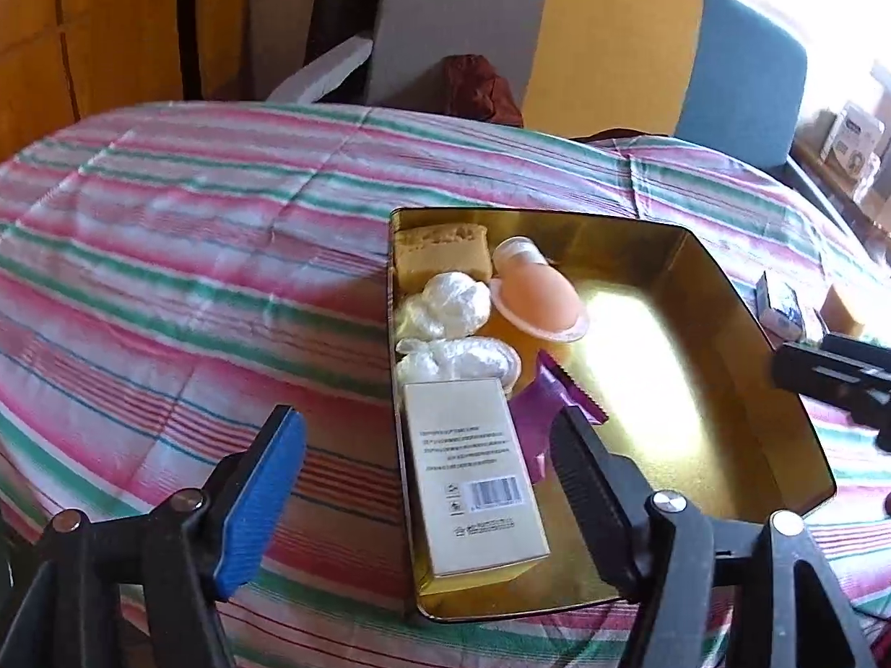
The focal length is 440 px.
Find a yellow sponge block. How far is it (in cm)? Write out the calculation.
Pixel: (444, 254)
Edges: (394, 263), (489, 249)
Size in the image = √((489 − 394)² + (263 − 249)²) = 96 px
Real size ≈ 6.7 cm
Depth = focal length × real size / size in the image = 440 × 6.7 / 96 = 30.7 cm
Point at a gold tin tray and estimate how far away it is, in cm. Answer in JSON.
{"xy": [711, 366], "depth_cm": 30.9}
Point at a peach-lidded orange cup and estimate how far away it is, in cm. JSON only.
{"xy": [538, 297], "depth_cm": 28.2}
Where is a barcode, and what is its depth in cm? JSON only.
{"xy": [495, 493], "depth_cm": 17.5}
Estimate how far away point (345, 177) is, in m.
0.440
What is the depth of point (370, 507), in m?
0.217
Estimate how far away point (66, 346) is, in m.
0.253
